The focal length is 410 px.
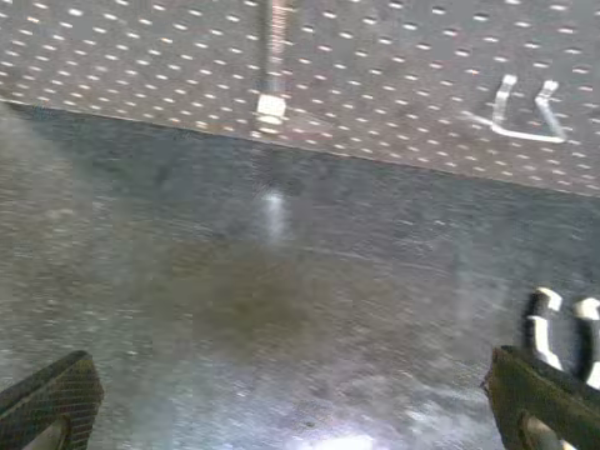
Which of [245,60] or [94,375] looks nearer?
[94,375]

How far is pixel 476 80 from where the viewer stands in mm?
288

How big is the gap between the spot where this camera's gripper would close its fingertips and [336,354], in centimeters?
23.3

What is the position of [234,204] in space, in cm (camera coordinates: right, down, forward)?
(-5.9, -1.8, 35.9)

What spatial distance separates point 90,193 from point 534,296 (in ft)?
1.293

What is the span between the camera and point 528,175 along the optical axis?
0.371 m

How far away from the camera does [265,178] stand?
1.217 feet

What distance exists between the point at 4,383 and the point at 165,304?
0.130 metres

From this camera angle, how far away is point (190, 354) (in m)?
0.310

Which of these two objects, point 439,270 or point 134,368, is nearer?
point 134,368

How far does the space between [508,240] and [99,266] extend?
0.353 meters

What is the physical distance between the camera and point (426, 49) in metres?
0.270

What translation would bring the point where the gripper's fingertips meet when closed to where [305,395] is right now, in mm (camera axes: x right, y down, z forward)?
(8, 93, 209)

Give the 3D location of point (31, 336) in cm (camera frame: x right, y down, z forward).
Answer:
(-21.0, 8.8, 30.7)

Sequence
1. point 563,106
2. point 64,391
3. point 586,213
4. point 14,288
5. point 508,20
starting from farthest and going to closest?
1. point 586,213
2. point 14,288
3. point 563,106
4. point 508,20
5. point 64,391

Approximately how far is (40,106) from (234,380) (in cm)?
32.2

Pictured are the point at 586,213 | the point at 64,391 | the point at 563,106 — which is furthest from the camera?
the point at 586,213

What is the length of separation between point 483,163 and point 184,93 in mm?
268

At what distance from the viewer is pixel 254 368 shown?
31.0cm

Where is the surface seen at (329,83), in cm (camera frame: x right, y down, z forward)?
(2.2, -10.8, 30.9)

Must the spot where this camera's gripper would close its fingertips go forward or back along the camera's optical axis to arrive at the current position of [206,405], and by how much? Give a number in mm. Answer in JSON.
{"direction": "forward", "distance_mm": 202}

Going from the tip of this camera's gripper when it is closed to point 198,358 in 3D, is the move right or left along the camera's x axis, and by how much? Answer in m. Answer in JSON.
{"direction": "left", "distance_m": 0.075}

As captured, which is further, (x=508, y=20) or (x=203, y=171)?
(x=203, y=171)

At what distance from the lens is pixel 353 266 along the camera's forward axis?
0.345m

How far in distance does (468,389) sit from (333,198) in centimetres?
18.8

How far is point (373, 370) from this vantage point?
31.5 centimetres

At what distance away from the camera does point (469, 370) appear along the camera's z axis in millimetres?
320
